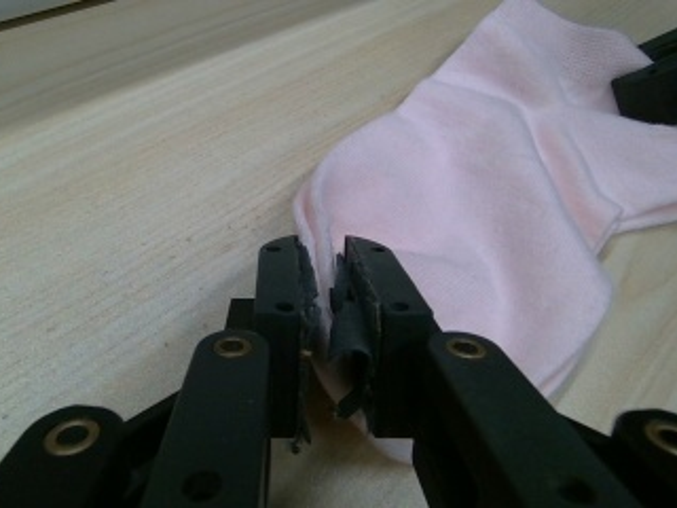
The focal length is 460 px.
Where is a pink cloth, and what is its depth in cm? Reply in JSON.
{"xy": [493, 178], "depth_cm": 12.7}
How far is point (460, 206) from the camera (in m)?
0.120
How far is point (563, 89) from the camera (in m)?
0.167
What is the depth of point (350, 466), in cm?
9.8
